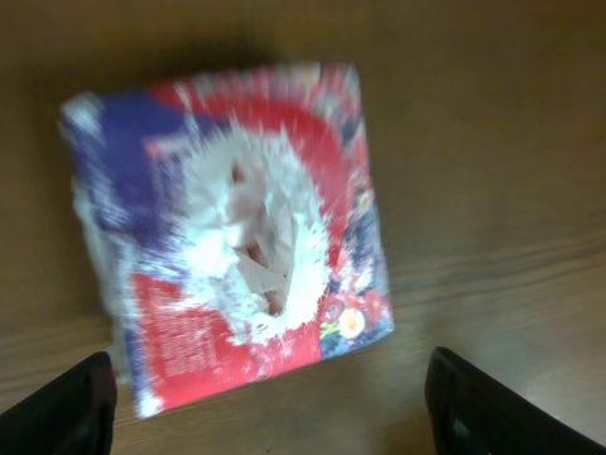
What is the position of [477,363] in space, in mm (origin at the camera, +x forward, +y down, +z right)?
(280, 90, 116)

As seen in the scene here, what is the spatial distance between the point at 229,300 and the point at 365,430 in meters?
0.151

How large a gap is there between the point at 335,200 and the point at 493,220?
0.152 metres

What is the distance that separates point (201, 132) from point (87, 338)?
12.6cm

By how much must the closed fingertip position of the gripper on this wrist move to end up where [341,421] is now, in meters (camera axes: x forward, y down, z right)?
(0.156, 0.084, 0.031)

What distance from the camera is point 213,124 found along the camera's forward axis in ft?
0.527

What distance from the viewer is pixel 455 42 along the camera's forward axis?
0.850 ft

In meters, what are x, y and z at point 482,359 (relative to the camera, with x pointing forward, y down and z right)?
(0.280, 0.088, 0.119)

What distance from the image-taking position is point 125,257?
15.5 centimetres

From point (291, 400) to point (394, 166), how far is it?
15.2 cm

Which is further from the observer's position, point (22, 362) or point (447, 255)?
point (447, 255)

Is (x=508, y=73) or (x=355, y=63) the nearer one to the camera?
(x=355, y=63)

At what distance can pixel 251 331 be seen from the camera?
168mm

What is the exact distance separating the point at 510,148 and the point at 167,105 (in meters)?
0.223

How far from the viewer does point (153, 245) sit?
6.12 inches

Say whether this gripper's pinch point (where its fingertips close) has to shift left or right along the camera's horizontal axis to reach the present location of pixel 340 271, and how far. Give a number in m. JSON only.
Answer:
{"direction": "right", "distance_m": 0.023}

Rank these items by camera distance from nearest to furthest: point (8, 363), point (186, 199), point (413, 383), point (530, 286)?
point (186, 199) → point (8, 363) → point (413, 383) → point (530, 286)

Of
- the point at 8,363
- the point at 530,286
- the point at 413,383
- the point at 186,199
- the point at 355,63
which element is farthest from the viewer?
the point at 530,286

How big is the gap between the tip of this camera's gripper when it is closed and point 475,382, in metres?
0.043

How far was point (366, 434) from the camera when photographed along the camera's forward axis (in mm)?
257

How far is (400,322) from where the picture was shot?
10.21 inches

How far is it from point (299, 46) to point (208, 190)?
0.117m

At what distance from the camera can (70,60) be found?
19.3cm

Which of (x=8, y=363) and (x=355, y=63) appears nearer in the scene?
(x=8, y=363)

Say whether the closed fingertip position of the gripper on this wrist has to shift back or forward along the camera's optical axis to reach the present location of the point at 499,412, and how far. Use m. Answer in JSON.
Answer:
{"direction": "back", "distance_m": 0.025}

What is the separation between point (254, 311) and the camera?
16.6 centimetres

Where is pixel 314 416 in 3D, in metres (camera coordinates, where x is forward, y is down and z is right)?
(0.245, 0.113, 0.007)
